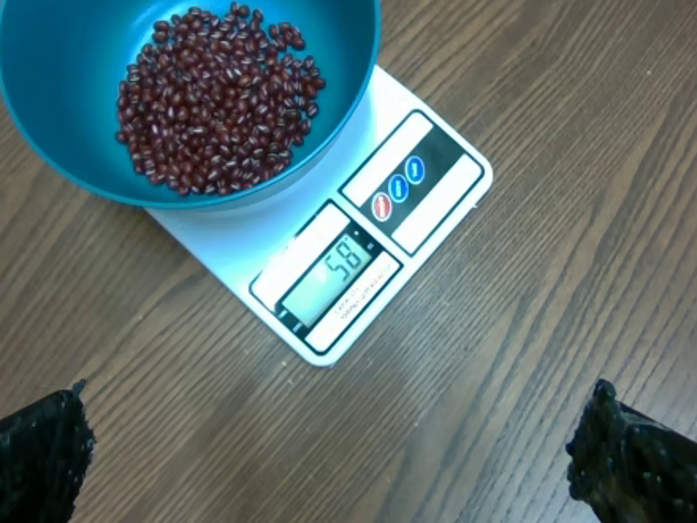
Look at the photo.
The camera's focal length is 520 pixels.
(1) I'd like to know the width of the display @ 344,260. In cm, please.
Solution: 2.1
